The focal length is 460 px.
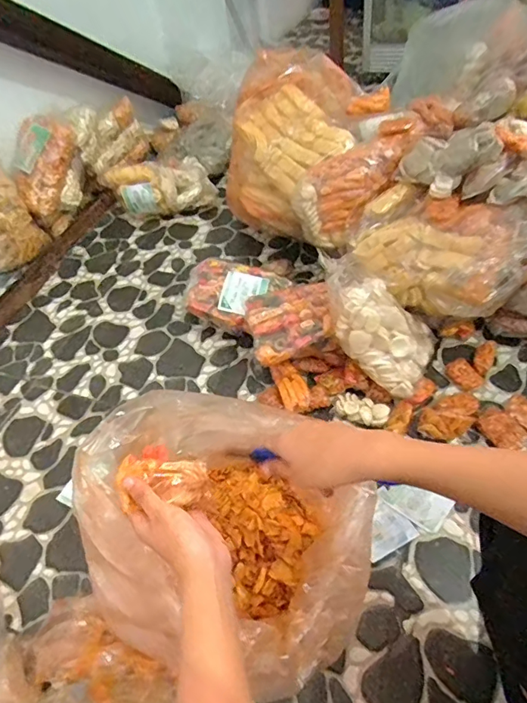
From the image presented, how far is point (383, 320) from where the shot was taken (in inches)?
31.05

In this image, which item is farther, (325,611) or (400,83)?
(400,83)

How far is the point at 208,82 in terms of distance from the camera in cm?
138.0

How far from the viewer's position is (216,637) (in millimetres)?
333

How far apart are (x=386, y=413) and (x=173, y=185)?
0.810m

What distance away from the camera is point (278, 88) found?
955mm

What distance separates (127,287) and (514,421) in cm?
88.0

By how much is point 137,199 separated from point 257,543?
37.10 inches

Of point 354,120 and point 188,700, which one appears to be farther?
point 354,120

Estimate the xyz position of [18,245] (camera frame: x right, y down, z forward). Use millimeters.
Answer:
(-612, -264, 1152)

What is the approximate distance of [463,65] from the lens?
1039mm

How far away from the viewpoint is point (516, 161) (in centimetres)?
77.7

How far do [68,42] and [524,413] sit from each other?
137.0cm

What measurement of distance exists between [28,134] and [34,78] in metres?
0.167

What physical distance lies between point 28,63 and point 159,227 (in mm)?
505

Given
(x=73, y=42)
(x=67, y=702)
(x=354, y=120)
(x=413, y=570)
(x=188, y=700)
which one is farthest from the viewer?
(x=73, y=42)

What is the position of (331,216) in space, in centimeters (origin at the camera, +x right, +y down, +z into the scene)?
(13.7, -27.0, 92.9)

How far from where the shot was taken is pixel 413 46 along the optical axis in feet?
3.732

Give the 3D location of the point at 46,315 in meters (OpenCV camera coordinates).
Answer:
(-0.515, -0.086, 1.097)

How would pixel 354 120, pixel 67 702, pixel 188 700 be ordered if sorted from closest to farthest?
pixel 188 700 → pixel 67 702 → pixel 354 120

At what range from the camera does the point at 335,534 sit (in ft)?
1.779

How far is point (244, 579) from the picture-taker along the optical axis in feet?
1.966
